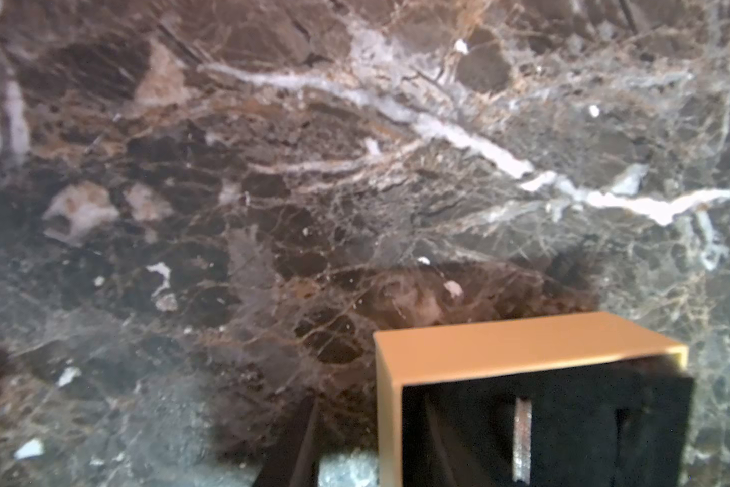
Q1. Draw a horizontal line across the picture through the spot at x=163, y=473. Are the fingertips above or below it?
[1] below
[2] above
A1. 2

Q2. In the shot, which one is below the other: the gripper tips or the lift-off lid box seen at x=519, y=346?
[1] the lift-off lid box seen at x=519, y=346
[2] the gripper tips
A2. 2

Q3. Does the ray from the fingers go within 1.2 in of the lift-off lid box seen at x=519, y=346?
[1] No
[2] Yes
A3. 1

